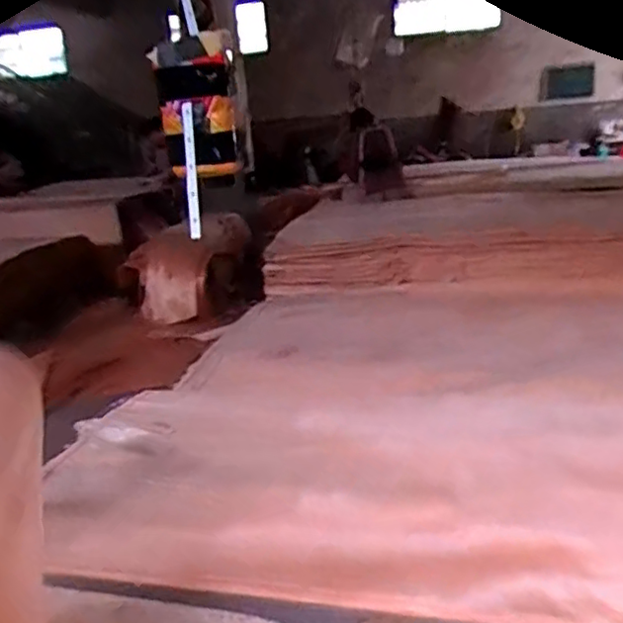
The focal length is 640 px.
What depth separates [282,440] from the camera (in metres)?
1.308

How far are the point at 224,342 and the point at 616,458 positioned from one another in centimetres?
176.0

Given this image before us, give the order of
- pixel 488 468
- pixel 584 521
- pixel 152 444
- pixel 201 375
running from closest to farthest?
pixel 584 521
pixel 488 468
pixel 152 444
pixel 201 375

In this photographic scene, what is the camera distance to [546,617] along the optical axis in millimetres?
831

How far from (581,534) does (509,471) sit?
20.3 centimetres

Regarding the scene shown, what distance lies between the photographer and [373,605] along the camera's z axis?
872 mm

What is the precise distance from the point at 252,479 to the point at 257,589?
0.282m

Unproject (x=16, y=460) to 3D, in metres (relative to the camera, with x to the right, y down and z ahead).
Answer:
(-0.281, 0.142, 0.608)

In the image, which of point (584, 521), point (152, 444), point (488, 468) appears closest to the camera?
point (584, 521)

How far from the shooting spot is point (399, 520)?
3.343 feet

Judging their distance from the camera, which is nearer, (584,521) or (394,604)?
(394,604)

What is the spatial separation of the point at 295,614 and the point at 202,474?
41.1 cm

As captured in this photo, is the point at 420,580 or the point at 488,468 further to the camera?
the point at 488,468

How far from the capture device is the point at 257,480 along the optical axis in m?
1.187

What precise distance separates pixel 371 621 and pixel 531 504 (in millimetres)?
367

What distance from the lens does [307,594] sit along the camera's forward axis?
2.973 ft

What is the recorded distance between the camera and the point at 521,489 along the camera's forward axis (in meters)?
1.099

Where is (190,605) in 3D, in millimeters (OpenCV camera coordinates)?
(-171, 416, 902)

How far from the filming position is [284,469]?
120.4 cm

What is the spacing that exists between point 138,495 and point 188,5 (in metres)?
0.858

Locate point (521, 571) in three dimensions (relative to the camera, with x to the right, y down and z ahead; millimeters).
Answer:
(298, 368, 903)

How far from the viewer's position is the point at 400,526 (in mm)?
1005
